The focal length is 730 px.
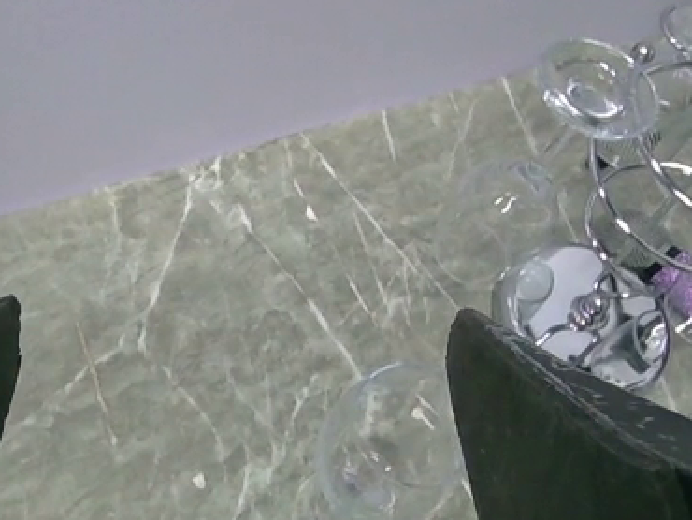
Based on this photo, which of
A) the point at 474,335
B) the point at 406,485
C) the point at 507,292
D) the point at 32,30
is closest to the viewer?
the point at 474,335

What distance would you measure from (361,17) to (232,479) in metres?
0.390

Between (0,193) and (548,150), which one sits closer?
(0,193)

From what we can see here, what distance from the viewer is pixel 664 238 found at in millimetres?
697

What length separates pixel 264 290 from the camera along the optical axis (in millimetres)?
608

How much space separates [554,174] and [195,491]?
45.6 cm

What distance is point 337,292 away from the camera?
62.1 centimetres

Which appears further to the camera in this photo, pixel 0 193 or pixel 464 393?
pixel 0 193

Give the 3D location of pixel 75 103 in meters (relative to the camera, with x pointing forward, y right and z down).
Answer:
(0.545, -0.210, -0.121)

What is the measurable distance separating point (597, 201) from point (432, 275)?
0.645 ft

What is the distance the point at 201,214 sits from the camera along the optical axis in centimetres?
63.4

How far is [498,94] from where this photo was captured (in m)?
0.784

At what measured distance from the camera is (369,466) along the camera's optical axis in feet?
1.802

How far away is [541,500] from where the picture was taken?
10.3cm

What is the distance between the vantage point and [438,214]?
27.00 inches

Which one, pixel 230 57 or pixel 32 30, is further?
pixel 230 57

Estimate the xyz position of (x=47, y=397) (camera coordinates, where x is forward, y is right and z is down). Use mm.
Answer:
(523, -220, 102)

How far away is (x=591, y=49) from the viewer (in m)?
0.437

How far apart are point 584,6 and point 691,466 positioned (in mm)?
785

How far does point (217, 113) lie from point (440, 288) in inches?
9.73

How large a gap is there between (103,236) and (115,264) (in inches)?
1.17

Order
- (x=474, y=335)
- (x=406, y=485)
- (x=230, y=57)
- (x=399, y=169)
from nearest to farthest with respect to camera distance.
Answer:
(x=474, y=335), (x=406, y=485), (x=230, y=57), (x=399, y=169)

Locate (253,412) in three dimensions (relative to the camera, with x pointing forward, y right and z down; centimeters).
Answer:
(55.2, -7.0, 11.5)
